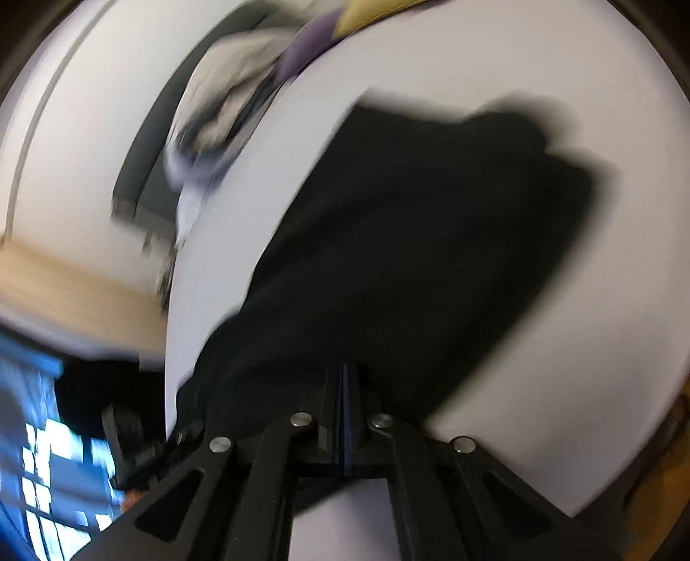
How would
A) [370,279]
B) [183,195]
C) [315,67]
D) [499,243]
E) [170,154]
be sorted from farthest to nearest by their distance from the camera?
[183,195], [170,154], [315,67], [370,279], [499,243]

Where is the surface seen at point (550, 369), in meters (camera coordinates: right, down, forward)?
(0.069, 0.025, 0.066)

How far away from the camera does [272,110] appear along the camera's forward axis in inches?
27.13

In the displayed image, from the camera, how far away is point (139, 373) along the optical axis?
108.7 cm

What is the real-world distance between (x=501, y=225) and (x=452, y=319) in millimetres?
44

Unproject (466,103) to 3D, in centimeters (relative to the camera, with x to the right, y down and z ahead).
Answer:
(8.2, -12.8, 12.8)

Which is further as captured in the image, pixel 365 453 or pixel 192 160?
pixel 192 160

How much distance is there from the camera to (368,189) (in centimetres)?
14.7

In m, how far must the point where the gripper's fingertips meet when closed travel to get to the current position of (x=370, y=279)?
0.05

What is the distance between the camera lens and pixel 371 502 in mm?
93

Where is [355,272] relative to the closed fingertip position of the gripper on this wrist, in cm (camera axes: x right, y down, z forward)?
(0.5, -4.9, 1.0)

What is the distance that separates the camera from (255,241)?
0.31 metres

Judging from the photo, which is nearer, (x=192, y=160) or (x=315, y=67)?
(x=315, y=67)

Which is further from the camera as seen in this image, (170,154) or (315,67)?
(170,154)

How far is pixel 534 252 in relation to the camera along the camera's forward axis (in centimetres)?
8.2

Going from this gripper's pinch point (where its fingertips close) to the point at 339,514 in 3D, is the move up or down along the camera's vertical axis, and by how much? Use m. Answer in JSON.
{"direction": "down", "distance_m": 0.075}

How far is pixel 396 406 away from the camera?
102 mm

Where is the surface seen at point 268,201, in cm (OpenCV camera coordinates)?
(-9.9, -12.3, 32.7)

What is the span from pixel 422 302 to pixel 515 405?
0.06m

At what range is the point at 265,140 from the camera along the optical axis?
537mm

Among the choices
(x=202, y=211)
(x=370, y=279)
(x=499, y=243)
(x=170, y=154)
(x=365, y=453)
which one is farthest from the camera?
(x=202, y=211)

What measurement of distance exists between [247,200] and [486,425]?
1.523ft

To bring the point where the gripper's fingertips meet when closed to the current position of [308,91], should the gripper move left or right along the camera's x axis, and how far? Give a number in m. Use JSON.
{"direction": "left", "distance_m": 0.077}

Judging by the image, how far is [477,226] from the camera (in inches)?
3.96

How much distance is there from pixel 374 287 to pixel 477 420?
77mm

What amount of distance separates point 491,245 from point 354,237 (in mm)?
78

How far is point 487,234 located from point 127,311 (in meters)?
2.24
